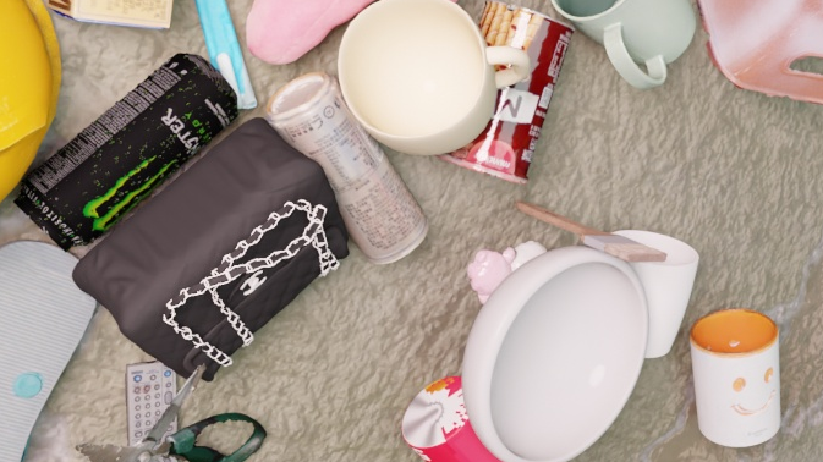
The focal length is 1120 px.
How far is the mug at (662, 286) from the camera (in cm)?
97.4
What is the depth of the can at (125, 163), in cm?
67.7
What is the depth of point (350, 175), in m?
0.744
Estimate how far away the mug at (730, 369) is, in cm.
106.5
